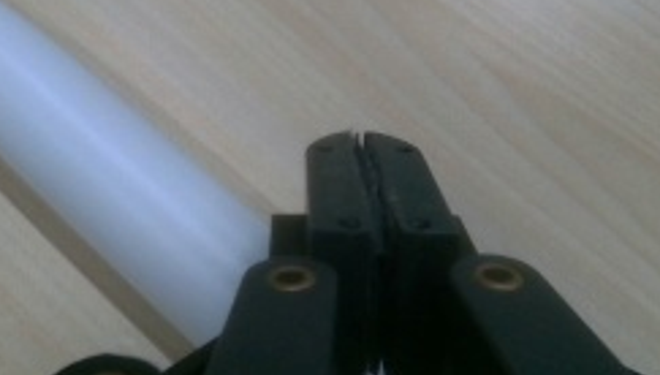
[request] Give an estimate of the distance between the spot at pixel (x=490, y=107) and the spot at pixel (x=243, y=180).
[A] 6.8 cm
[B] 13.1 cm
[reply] [A] 6.8 cm
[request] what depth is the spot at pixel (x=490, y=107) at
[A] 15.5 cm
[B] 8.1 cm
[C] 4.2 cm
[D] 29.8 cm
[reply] [A] 15.5 cm
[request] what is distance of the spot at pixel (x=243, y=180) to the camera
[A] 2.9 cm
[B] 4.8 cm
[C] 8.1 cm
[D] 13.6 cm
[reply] [D] 13.6 cm
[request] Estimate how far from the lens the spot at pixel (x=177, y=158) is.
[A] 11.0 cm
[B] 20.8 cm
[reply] [A] 11.0 cm
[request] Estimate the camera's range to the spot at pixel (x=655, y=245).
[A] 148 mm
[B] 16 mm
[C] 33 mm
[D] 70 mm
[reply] [A] 148 mm
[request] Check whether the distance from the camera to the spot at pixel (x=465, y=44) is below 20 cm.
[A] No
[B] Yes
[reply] [B] Yes
